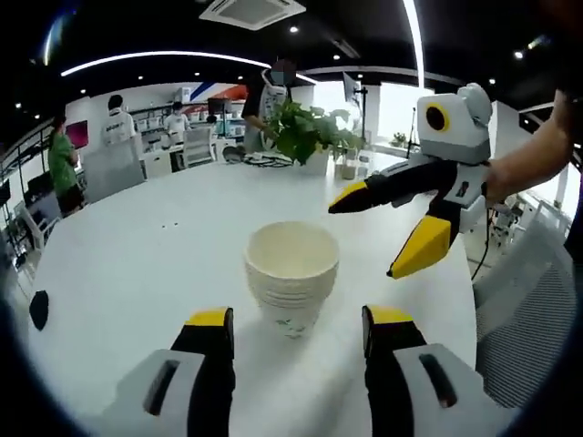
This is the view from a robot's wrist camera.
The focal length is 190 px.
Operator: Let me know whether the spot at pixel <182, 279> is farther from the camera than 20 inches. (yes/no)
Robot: no
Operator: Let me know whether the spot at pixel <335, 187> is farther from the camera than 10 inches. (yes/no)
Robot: yes
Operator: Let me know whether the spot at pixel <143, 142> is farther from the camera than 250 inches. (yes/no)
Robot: no
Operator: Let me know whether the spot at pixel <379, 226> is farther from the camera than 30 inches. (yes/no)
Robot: no
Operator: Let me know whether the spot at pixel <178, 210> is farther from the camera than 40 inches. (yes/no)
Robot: no
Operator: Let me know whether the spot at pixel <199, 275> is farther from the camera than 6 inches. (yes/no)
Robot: yes
